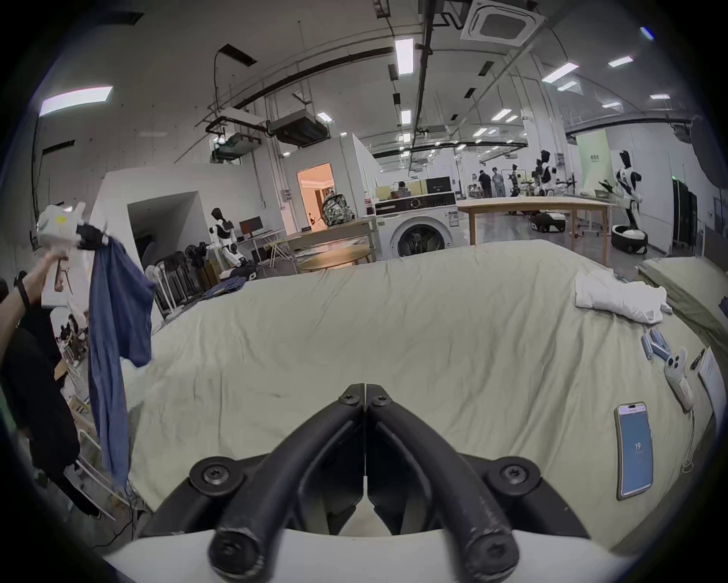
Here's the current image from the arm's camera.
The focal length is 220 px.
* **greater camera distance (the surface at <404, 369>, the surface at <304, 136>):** The surface at <304, 136>.
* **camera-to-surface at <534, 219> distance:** 3.12 metres.
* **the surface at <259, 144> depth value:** 4.85 metres.
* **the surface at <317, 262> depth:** 1.98 metres.
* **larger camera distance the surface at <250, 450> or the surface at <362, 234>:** The surface at <362, 234>.
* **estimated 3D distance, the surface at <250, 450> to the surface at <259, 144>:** 7.04 metres.
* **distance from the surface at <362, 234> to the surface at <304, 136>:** 5.12 metres.
